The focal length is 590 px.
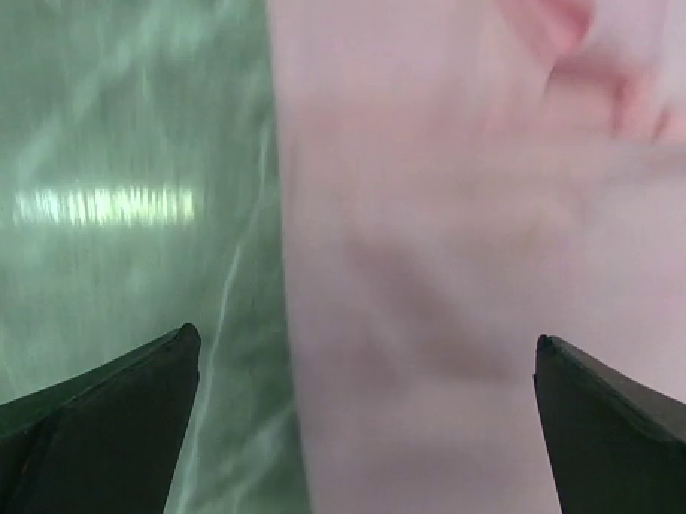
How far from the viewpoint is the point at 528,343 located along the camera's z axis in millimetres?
249

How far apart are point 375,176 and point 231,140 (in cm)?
5.7

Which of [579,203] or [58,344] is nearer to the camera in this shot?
[58,344]

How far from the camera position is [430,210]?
240 mm

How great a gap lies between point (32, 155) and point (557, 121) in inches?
8.13

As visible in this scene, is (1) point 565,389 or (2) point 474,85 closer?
(1) point 565,389

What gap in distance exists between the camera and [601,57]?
0.224 m

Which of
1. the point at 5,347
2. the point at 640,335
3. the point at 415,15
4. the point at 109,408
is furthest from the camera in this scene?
the point at 640,335

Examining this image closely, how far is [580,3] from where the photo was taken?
0.234 m

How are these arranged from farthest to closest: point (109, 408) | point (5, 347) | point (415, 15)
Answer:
1. point (415, 15)
2. point (5, 347)
3. point (109, 408)

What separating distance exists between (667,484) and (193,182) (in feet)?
0.611

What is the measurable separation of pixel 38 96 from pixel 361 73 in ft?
0.382

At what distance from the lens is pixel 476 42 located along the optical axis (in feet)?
0.797

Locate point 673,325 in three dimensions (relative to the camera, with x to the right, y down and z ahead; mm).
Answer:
(157, 32, 264)

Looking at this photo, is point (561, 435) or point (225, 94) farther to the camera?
point (225, 94)

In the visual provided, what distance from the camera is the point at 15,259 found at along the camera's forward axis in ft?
0.689

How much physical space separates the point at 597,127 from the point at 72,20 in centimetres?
21.4

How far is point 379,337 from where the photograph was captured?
0.773 feet

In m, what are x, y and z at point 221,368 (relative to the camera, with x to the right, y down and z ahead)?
(-0.046, 0.042, 0.224)

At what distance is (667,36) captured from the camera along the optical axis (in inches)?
10.30

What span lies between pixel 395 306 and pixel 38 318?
0.131 m

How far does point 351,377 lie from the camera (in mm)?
233

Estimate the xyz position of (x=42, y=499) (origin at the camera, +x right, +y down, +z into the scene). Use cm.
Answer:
(-4.3, 3.5, 8.6)
